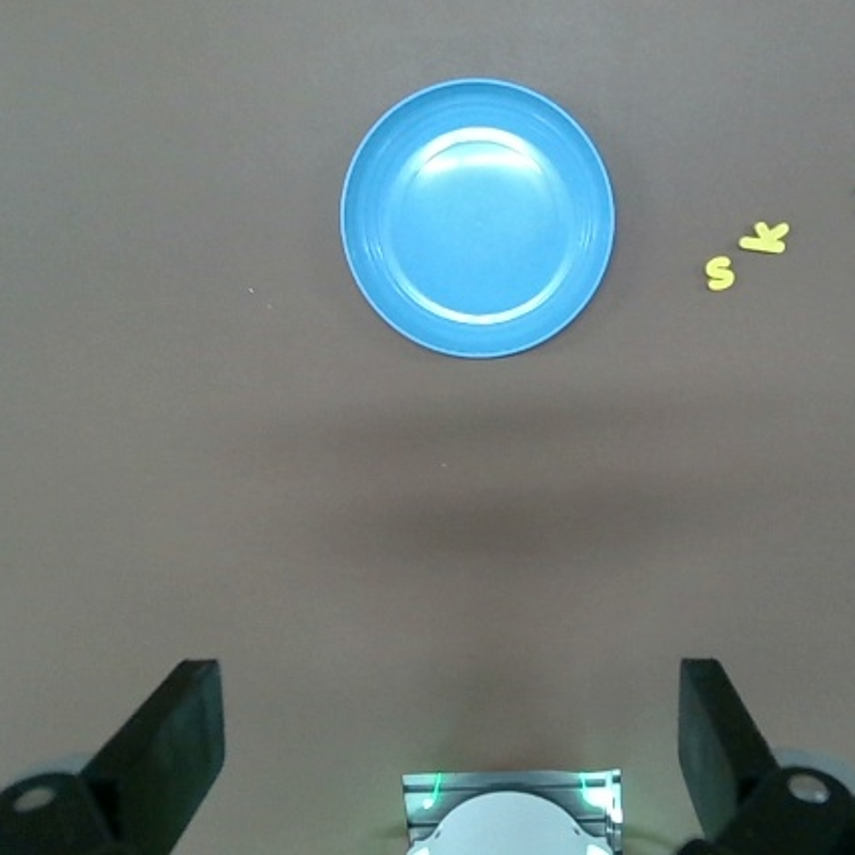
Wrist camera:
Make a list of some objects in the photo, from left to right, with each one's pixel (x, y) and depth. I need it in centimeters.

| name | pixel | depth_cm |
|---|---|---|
| blue plate | [479, 215] | 57.6 |
| yellow letter | [719, 273] | 58.6 |
| yellow letter | [765, 239] | 58.0 |

